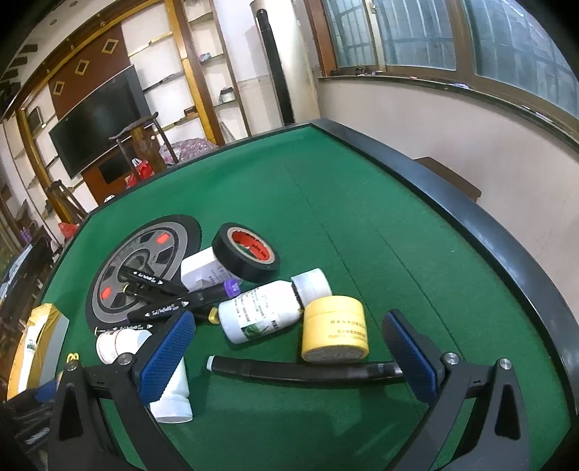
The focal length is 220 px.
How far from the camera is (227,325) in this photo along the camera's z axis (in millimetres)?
141

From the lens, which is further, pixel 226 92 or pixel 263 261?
pixel 226 92

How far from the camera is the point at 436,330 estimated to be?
0.421 ft

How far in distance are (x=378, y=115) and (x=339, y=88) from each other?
50.5 centimetres

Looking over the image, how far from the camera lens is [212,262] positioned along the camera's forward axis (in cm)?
18.0

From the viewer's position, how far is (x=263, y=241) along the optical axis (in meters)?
0.214

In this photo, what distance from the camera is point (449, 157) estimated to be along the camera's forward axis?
767 millimetres

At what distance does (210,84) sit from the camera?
1.587 m

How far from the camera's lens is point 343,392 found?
4.68 inches

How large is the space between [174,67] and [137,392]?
2.366 metres

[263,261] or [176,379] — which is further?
[263,261]

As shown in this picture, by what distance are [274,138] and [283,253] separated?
42.9cm

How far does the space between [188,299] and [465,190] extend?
97.7 centimetres

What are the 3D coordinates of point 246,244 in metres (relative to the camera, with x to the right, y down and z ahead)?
(-0.038, 0.000, 0.204)

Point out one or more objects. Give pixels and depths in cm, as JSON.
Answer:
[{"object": "black pen", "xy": [300, 370], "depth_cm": 12.4}, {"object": "yellow jar", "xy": [335, 328], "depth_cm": 11.5}]

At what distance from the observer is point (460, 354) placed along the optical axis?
0.108m

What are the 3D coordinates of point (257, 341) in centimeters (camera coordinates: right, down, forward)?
(-2.4, 7.5, 16.0)

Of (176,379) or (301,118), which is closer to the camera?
(176,379)
